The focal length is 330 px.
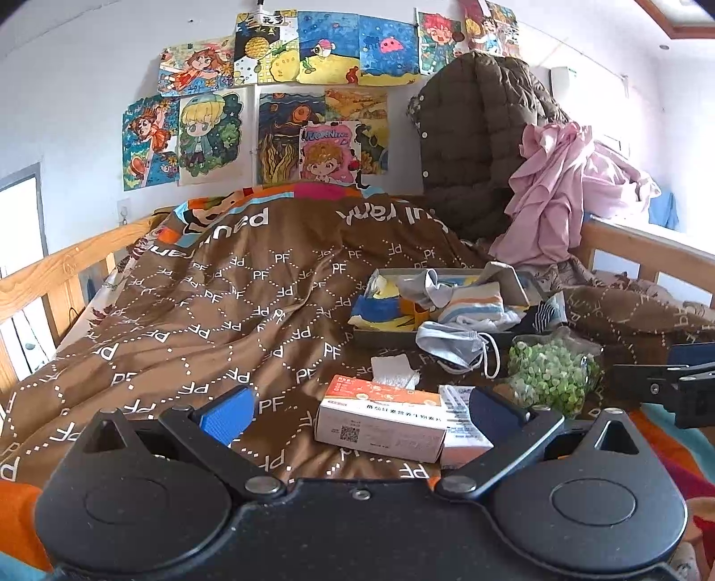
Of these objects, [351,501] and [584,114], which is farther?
[584,114]

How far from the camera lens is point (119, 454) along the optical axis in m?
0.056

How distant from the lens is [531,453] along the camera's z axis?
0.067 metres

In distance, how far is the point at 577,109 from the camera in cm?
133.2

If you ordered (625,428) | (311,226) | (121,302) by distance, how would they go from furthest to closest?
(311,226) > (121,302) > (625,428)

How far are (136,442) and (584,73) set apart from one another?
7.327ft

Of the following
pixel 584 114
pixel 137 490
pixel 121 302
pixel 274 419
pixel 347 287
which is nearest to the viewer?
pixel 137 490

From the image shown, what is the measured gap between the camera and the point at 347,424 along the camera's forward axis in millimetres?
320

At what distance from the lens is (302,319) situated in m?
0.574

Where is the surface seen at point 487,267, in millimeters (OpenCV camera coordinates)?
(207, -68, 526)

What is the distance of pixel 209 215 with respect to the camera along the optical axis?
1.030 metres

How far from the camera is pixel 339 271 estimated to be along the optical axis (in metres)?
0.746

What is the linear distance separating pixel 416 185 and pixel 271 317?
1058mm

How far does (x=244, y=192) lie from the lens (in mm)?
1117

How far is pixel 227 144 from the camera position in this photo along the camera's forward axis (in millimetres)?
1106

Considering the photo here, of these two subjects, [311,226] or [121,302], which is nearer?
[121,302]

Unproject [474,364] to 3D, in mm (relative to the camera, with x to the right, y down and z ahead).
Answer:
(159, 80, 450)

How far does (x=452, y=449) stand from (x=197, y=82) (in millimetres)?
1426

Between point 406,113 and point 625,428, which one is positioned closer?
point 625,428

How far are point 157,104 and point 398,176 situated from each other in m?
1.064

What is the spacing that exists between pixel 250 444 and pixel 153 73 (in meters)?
1.434

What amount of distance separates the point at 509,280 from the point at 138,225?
39.10 inches

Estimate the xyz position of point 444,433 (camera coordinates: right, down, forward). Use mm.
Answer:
(81, 124, 309)
